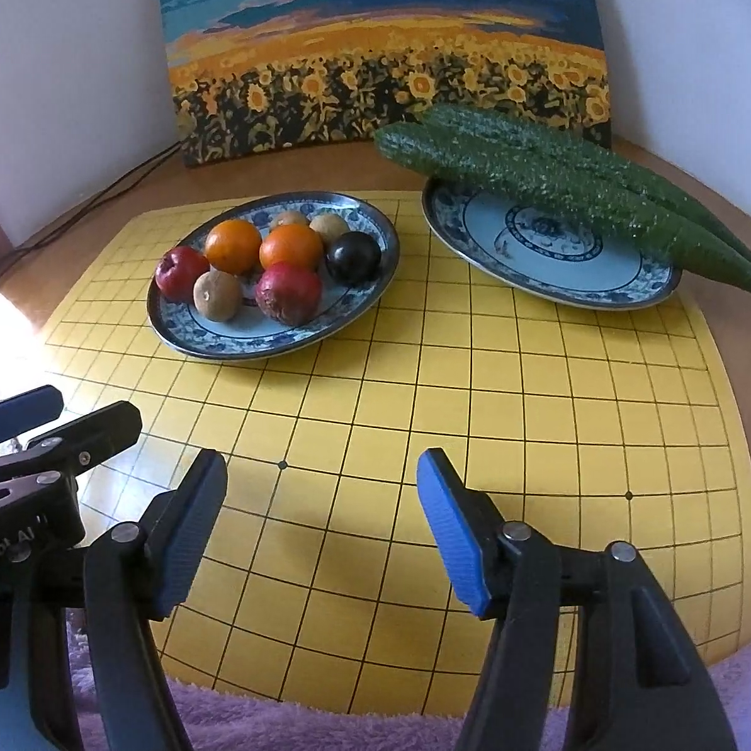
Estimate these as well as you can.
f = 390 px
Horizontal move in the image needed to bring the dark plum at (353,255) to the blue-patterned plate at (223,342): left.
The red apple at (180,273), as compared with the dark plum at (353,255), is found further to the left in the image.
Relative to the dark red fruit at (289,293), the blue-patterned plate at (223,342) is, in the camera's directions, 1.4 inches left, 0.8 inches down and 0.7 inches forward.
